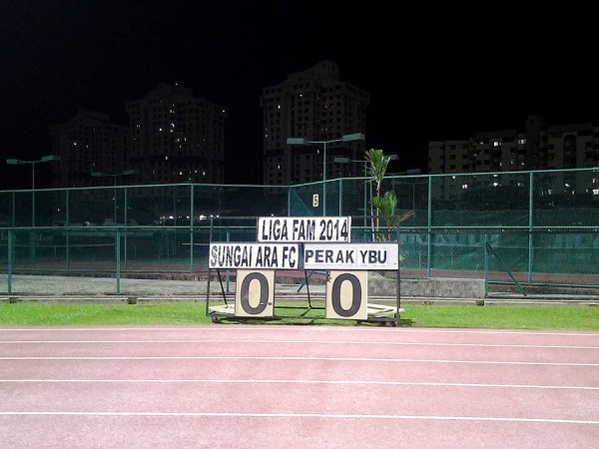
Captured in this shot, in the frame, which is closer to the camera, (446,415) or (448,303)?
(446,415)

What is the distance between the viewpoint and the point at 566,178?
1867cm

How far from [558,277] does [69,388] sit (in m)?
14.6

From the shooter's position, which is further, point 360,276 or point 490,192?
point 490,192

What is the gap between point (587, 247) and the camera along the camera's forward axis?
17.6 meters

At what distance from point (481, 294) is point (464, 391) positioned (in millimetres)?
8798

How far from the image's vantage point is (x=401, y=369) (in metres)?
8.30

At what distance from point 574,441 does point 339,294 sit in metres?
7.01

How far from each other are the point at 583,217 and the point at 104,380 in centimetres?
1551

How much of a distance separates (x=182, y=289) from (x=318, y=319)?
21.0 ft

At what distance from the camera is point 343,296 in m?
12.2

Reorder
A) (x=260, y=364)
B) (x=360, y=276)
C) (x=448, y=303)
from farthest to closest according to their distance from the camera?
(x=448, y=303) → (x=360, y=276) → (x=260, y=364)

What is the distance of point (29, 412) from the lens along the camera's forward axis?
6246 millimetres

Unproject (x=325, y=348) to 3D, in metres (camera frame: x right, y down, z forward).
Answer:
(0.42, 1.97, 9.74)

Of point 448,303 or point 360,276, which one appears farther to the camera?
point 448,303

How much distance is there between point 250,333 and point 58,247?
20701mm

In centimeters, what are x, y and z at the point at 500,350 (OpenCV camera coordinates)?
(317, 199, 970)

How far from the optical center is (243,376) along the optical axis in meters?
7.82

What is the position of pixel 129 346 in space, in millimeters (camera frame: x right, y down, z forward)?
(-2757, 1981, 9969)

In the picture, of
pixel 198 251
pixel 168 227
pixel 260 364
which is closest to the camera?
pixel 260 364

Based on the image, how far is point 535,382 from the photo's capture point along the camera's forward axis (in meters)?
7.60

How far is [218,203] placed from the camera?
28297 mm

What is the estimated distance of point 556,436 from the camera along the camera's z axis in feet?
18.1
